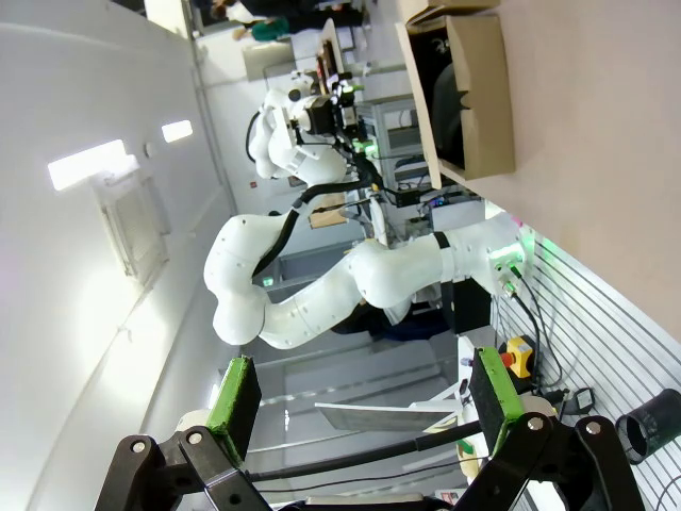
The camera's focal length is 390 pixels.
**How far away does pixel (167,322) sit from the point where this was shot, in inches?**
119.7 in

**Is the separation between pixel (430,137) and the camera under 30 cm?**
No

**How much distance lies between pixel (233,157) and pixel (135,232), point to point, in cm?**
301.2 cm

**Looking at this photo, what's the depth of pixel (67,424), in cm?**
159.3 cm

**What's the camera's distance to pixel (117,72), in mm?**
2824 mm

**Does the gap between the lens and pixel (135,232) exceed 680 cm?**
No

